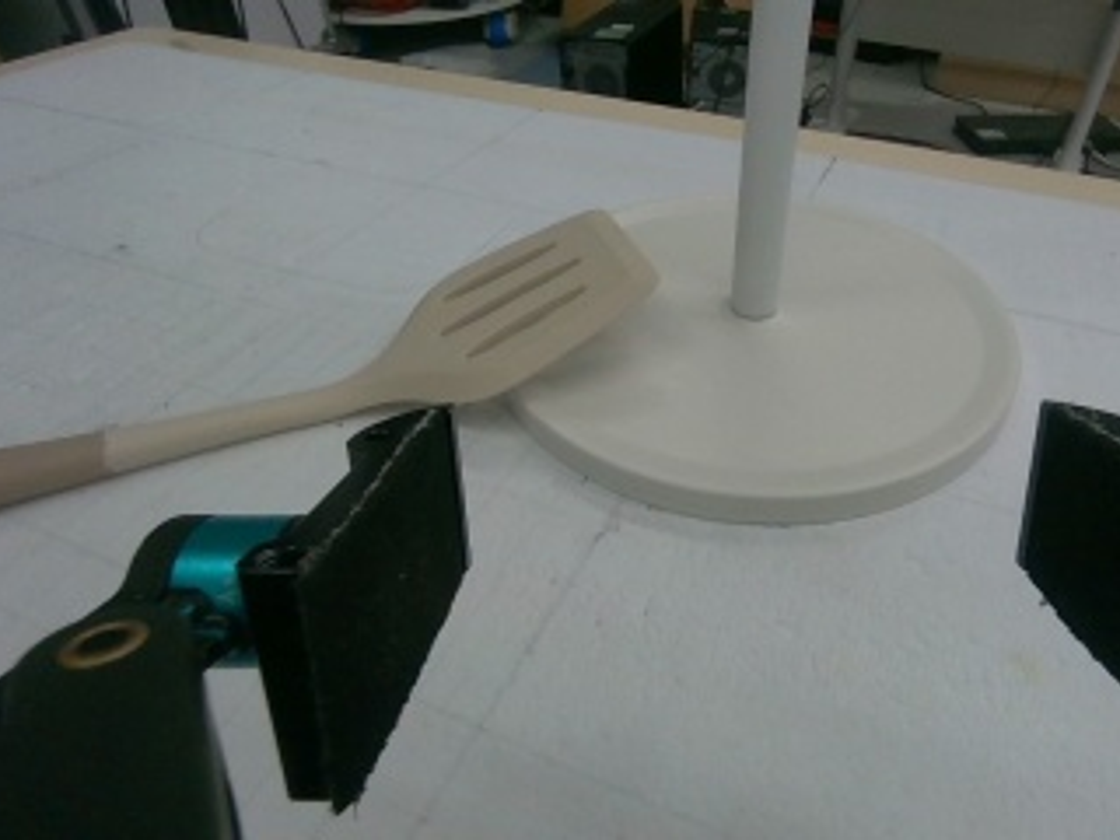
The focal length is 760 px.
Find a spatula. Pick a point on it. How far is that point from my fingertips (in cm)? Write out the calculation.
Where the fingertips would meet: pixel (724, 463), depth ≈ 11.2 cm
Spatula: pixel (523, 306), depth ≈ 27.2 cm
Forward = object depth - fingertip depth = 27.2 - 11.2 = 16.0 cm
Right of the fingertips ≈ -5.9 cm
Down from the fingertips ≈ -4.7 cm
Total distance = √(forward² + right² + down²) = √(16.0² + (-5.9)² + (-4.7)²) = 17.7 cm
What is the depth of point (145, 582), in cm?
7.1
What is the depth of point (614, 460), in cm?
24.3
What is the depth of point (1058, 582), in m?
0.095
